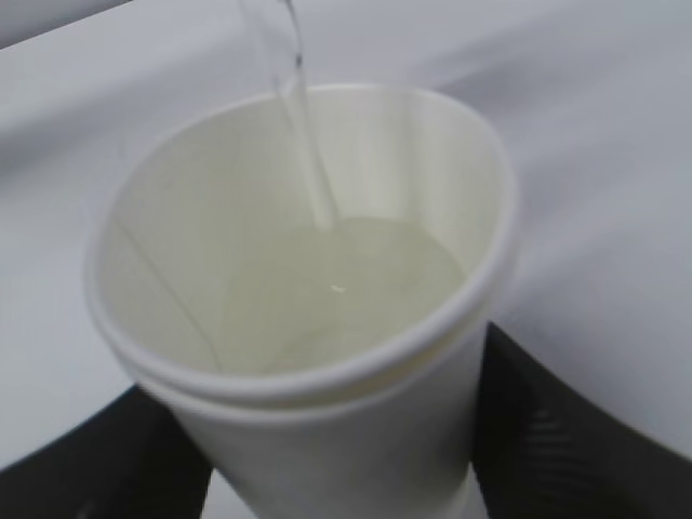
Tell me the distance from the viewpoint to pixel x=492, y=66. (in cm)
Approximately 32.1 centimetres.
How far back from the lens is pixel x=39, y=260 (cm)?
Approximately 27.1 centimetres.
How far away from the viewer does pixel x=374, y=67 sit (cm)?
Approximately 35.2 centimetres.
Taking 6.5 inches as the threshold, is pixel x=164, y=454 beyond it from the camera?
Nope.
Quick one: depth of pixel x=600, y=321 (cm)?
Approximately 18.4 centimetres.
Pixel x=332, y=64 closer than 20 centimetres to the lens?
Nope.
